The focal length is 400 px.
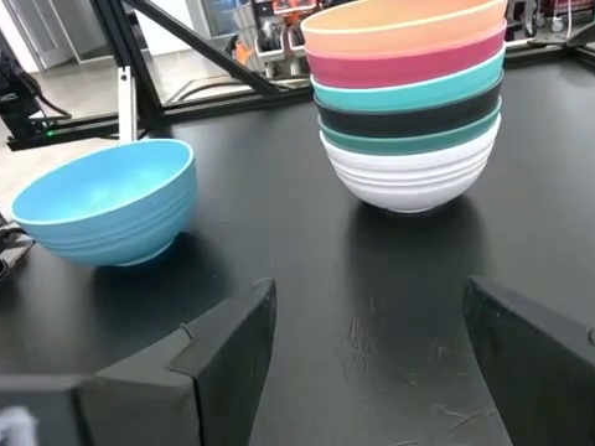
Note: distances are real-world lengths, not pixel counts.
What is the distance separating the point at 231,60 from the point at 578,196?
1.896ft

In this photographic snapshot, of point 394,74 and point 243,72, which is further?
point 243,72

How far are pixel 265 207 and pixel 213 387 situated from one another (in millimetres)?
357

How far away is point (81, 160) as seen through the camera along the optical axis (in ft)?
1.359

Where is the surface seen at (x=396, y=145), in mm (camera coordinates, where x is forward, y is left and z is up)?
(272, -69, 54)

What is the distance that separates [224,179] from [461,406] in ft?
1.237

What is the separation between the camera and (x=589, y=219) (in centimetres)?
29.6

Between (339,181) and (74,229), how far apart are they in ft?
0.821

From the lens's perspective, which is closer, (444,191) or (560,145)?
(444,191)

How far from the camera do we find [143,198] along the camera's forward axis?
0.313 m

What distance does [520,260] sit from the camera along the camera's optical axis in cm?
27.8

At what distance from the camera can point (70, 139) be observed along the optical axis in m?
0.786

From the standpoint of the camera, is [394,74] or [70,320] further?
[70,320]

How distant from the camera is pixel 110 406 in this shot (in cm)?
4.1

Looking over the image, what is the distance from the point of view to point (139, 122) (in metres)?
0.737

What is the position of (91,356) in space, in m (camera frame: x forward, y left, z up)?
(0.294, 0.145, -0.094)

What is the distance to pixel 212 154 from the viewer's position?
583mm

